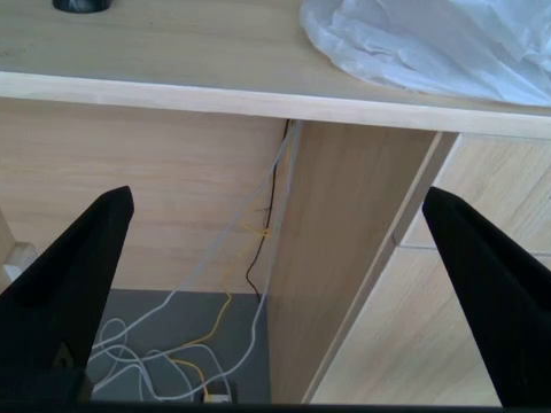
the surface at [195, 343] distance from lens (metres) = 1.06
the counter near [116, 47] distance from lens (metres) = 0.29
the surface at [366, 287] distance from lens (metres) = 0.44
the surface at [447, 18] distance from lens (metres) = 0.27
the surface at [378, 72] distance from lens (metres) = 0.29
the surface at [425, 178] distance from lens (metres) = 0.34
